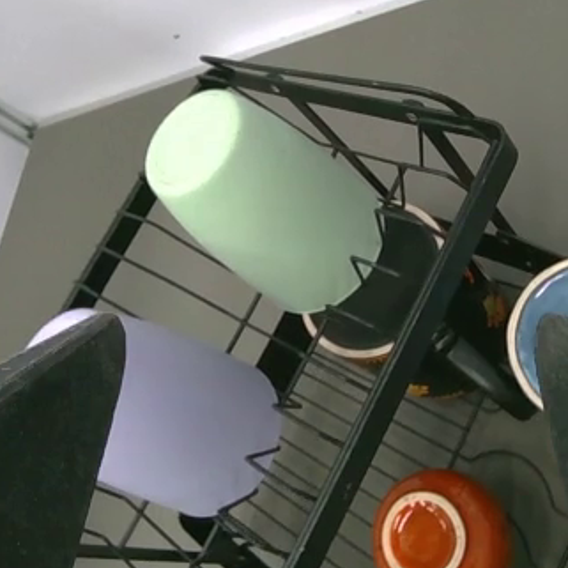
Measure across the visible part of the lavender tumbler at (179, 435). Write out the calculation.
Real size: about 7.0 cm
Endpoints: (156, 501), (210, 348)
Apparent size = sqrt((210 - 156)^2 + (501 - 348)^2) = 162 px
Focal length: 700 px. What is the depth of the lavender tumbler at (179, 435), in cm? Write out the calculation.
Distance from the camera = focal length * real size / apparent size = 700 * 7.0 / 162 = 30.2 cm
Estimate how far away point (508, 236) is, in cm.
42.4
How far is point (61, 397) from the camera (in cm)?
11.5
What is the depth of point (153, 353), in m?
0.281
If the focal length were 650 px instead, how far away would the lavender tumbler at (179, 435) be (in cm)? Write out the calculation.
Distance from the camera = focal length * real size / apparent size = 650 * 7.0 / 162 = 28.1 cm
